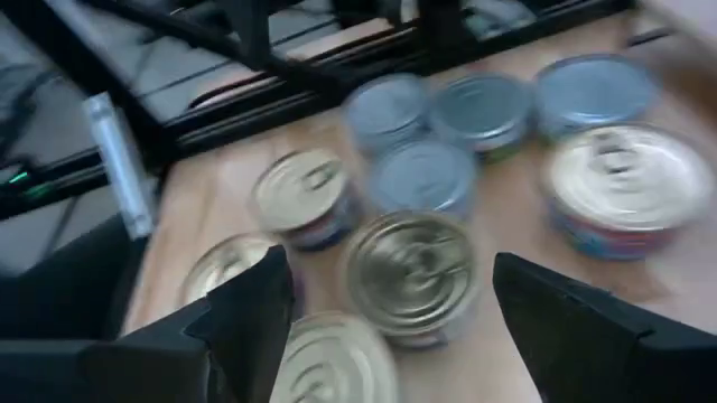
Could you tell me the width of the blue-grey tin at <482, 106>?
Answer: 83 mm
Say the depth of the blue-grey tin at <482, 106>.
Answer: 305 mm
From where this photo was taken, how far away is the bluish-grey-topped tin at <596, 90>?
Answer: 278 mm
